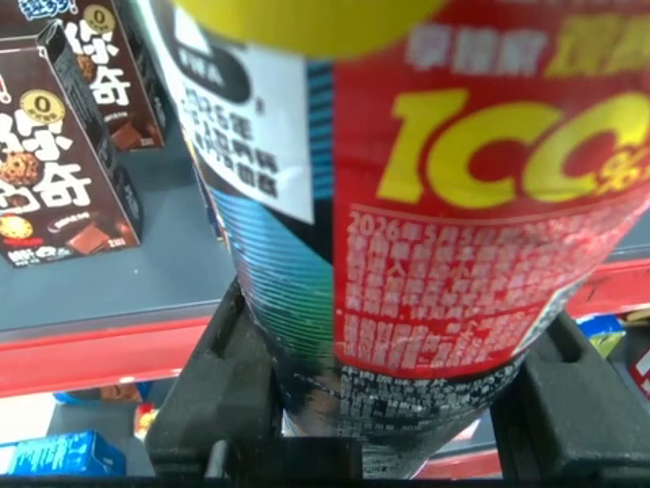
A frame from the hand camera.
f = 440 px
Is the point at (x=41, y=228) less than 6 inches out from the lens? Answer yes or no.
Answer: no
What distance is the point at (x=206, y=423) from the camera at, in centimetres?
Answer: about 7.0 centimetres
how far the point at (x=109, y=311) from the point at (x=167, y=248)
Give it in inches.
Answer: about 2.4 inches
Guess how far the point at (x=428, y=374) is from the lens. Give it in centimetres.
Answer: about 6.3 centimetres
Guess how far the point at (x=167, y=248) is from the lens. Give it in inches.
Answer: about 13.2 inches
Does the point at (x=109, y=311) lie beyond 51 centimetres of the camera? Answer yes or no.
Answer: no
